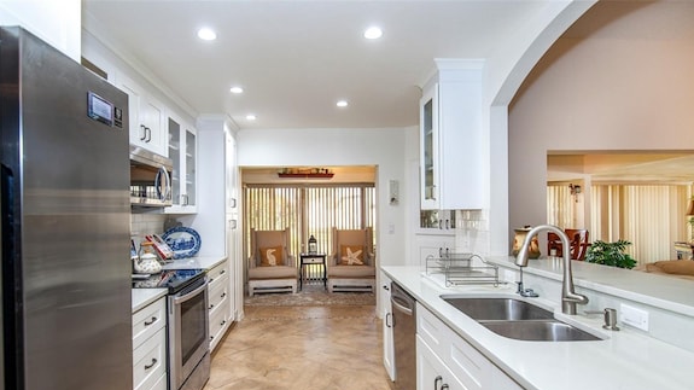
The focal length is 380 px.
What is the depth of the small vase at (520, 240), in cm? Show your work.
Opposite edges: (529, 226), (529, 258)
Real span ≈ 21.2 cm
Apparent span = 258 - 226 = 32 px
Distance from the camera = focal length × real span / apparent span = 380 × 21.2 / 32 = 251.8 cm
